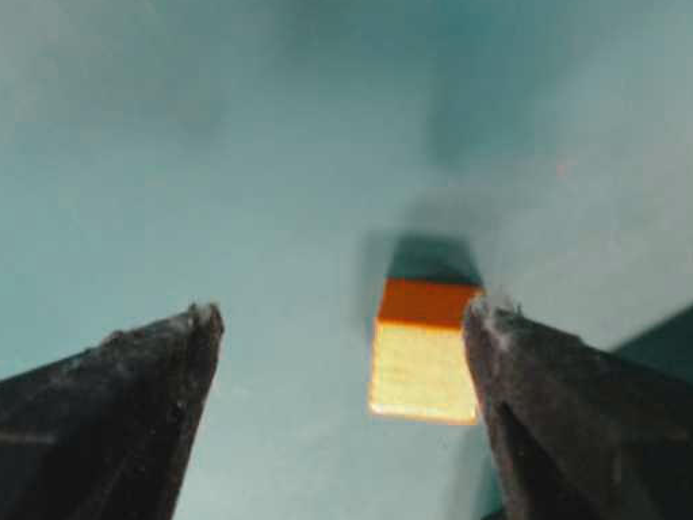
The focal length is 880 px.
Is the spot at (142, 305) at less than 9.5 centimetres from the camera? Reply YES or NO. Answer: NO
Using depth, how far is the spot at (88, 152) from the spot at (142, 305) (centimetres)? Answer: About 3.9 centimetres, straight-line.
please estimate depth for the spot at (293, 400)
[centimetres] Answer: Estimated at 22.2 centimetres.
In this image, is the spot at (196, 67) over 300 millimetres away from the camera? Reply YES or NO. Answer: NO
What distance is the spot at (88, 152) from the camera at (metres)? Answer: Approximately 0.204 metres.
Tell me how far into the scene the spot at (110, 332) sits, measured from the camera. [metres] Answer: It's about 0.221 metres away.
